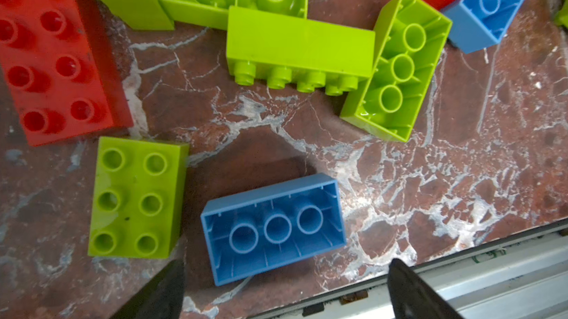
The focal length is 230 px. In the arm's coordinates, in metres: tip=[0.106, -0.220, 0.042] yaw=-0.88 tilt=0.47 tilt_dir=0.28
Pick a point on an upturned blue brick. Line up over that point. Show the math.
Upturned blue brick: at (274, 227)
Going straight down, the gripper lands at: (275, 253)
Gap right in the picture ≈ 0.001 m
Gap up in the picture ≈ 0.009 m
Picture right, in the arm's axes = (cos(yaw), sin(yaw)) = (cos(-0.88), sin(-0.88)) = (0.637, -0.771)
Picture up, in the arm's axes = (-sin(yaw), cos(yaw)) = (0.771, 0.637)
Move = gap right × picture right + gap up × picture up = 0.001 × (0.637, -0.771) + 0.009 × (0.771, 0.637) = (0.008, 0.005) m
Target = tip + move = (0.106, -0.220) + (0.008, 0.005) = (0.114, -0.215) m
Distance to move = √(0.008² + 0.005²) = 0.009 m
Lined up already (within 0.02 m)? 0.009 < 0.02, so yes
